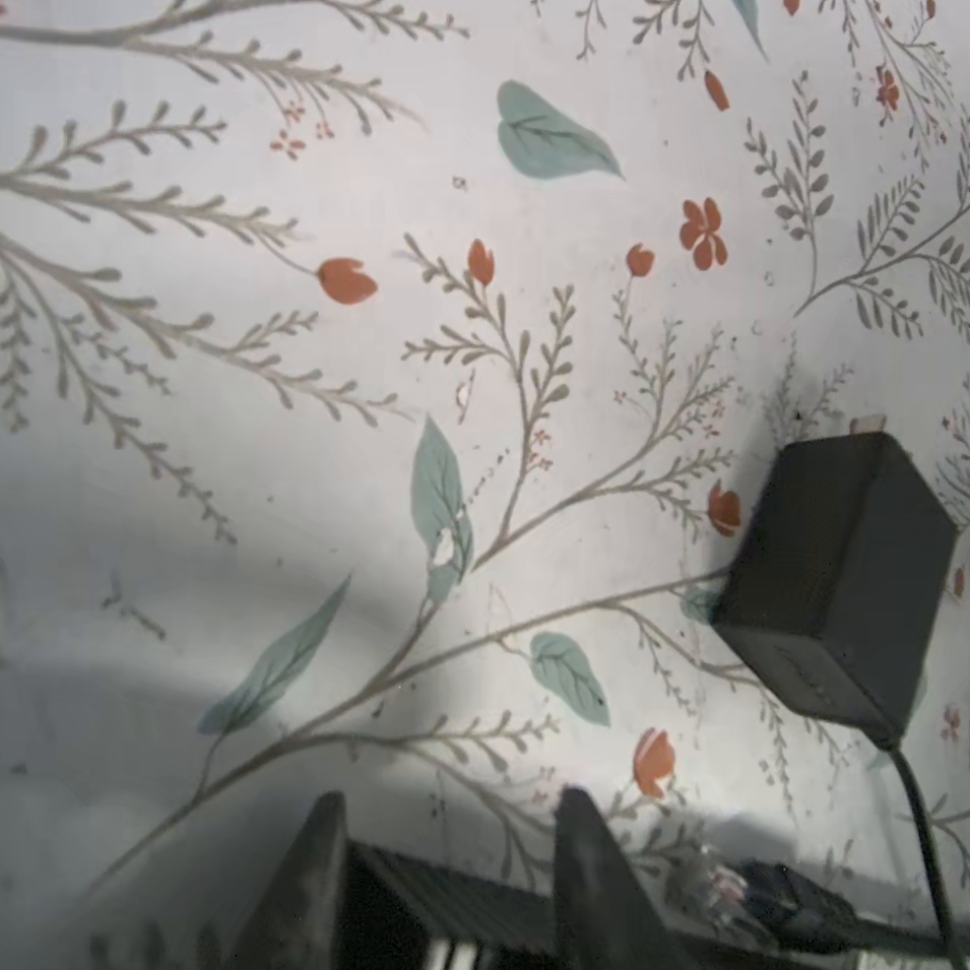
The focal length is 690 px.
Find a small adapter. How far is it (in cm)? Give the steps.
Location: (824, 616)
Edges: (793, 710), (899, 446)
Size in pixels = √((899 - 793)² + (710 - 446)²) = 284 px
True size ≈ 5.8 cm
Depth = focal length × true size / size in pixels = 690 × 5.8 / 284 = 14.1 cm
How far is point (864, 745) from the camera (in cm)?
17.1
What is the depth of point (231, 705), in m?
0.098
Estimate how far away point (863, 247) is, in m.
0.195
